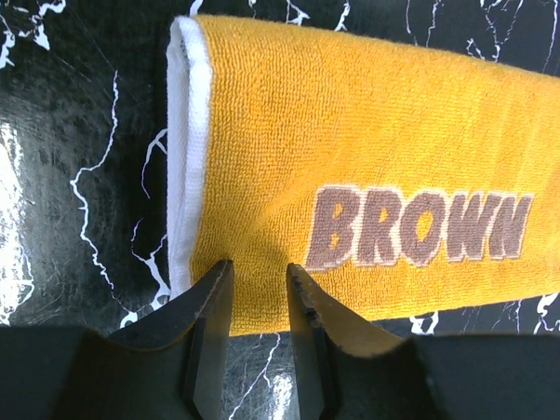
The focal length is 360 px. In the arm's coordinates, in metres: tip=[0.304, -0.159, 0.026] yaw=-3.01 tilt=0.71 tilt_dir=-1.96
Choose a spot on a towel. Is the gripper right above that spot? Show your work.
Towel: pixel (391, 168)
Where the gripper would land: (259, 273)
Error right in the image ~ 0.058 m
Error up in the image ~ 0.043 m
Image right, in the arm's axes = (cos(yaw), sin(yaw)) = (cos(-3.01), sin(-3.01)) = (-0.991, -0.131)
Image up, in the arm's axes = (-sin(yaw), cos(yaw)) = (0.131, -0.991)
Move = error right * image right + error up * image up = 0.058 * (-0.991, -0.131) + 0.043 * (0.131, -0.991) = (-0.052, -0.050) m
Target = tip + move = (0.304, -0.159) + (-0.052, -0.050) = (0.252, -0.209) m
Distance to move = sqrt((-0.052)**2 + (-0.050)**2) = 0.072 m
Lined up (within 0.02 m)? 0.072 >= 0.02, so no
